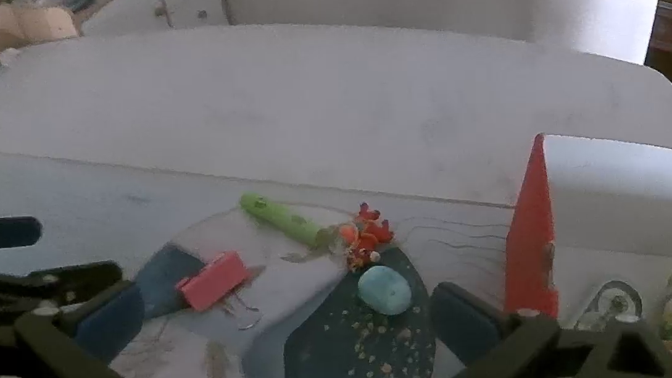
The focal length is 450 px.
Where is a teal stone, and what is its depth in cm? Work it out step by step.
Location: (384, 292)
Edges: (363, 273), (407, 309)
Size in pixels = √((407 - 363)² + (309 - 273)²) = 57 px
True size ≈ 3.6 cm
Depth = focal length · true size / size in pixels = 450 · 3.6 / 57 = 28.4 cm
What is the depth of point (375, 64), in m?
0.493
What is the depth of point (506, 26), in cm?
100.9
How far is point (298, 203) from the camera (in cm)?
37.1
